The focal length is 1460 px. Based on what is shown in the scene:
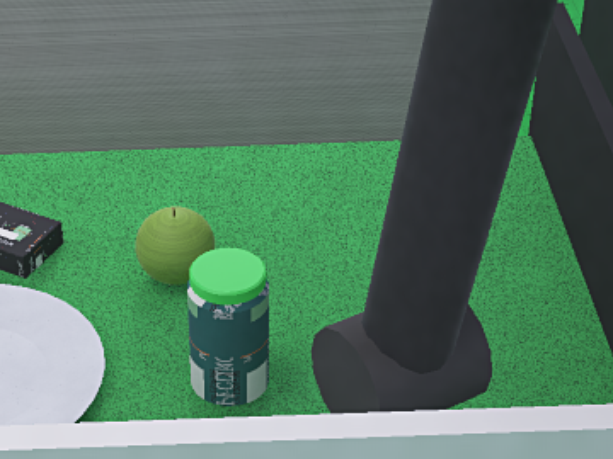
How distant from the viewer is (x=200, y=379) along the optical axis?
1.354 metres

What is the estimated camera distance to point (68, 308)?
1.454m

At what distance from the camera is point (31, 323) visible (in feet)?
4.736

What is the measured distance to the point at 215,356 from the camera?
132.3 cm

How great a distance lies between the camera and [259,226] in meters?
1.596

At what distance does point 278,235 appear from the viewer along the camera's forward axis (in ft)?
5.197

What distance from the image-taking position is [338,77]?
6.527ft

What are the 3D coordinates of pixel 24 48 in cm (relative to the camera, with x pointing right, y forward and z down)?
(-37.4, 192.2, -24.1)

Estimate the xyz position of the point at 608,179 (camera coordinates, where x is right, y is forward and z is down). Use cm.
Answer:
(29.0, 143.2, -4.8)

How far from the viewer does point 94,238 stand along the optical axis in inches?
61.96

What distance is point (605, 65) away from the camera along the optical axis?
114.36 inches
